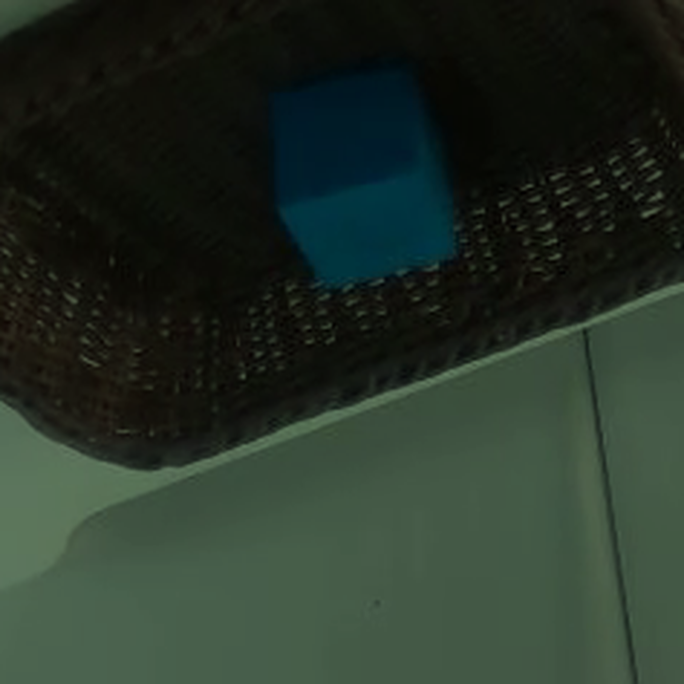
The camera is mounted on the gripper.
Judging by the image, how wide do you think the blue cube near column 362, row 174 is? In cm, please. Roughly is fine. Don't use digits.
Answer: six centimetres
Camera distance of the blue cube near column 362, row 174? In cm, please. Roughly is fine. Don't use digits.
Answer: fifty-seven centimetres
